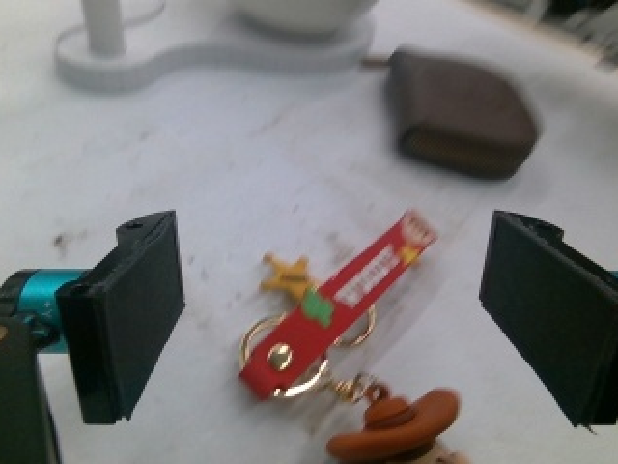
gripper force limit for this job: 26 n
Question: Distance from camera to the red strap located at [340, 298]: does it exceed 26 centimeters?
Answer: No

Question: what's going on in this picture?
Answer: a gripper with black jaws is over a white surface where a keychain with a red strap and a brown hat charm lies, with a dark brown zip pouch behind it.

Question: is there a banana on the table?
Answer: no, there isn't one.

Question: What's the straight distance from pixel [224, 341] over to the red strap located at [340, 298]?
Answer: 5.2 centimeters

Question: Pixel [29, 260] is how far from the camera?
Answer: 16.4 centimeters

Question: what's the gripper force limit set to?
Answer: the gripper force limit is 26 n.

